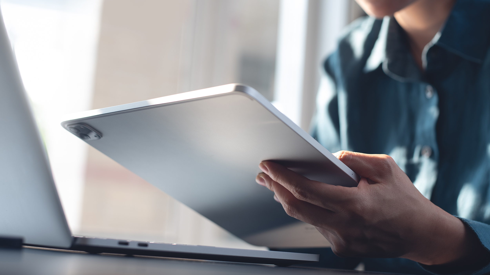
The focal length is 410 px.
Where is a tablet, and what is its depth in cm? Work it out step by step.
Position in the image: (210, 152)
Endpoints: (66, 120), (355, 184)
Size in pixels = sqrt((355 - 66)^2 + (184 - 120)^2) = 296 px
Real size: about 27.7 cm
Depth = focal length * real size / size in pixels = 410 * 27.7 / 296 = 38.4 cm
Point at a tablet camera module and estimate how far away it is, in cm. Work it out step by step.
Position in the image: (84, 132)
Endpoints: (66, 126), (101, 137)
Size in pixels = sqrt((101 - 66)^2 + (137 - 126)^2) = 37 px
Real size: about 3.6 cm
Depth = focal length * real size / size in pixels = 410 * 3.6 / 37 = 39.9 cm
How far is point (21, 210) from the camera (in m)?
0.37
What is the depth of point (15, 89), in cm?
30.6
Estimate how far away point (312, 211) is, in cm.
40.9
